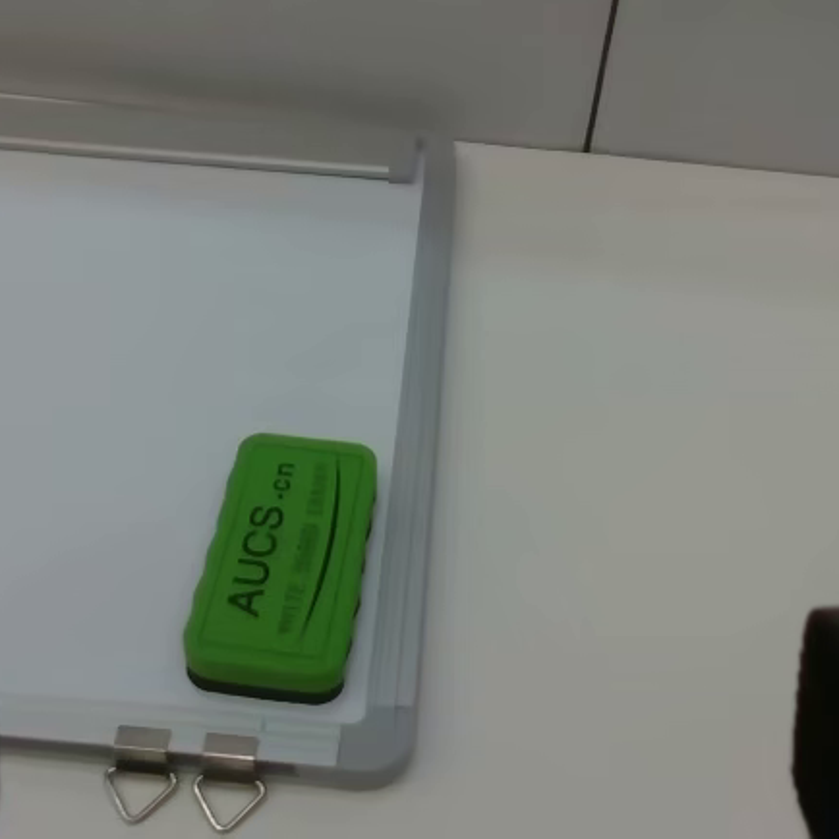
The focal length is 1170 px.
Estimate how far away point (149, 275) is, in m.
0.59
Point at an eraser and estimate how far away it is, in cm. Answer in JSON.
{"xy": [283, 565], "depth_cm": 44.8}
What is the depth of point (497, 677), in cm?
44.6
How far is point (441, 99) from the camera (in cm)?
68.9
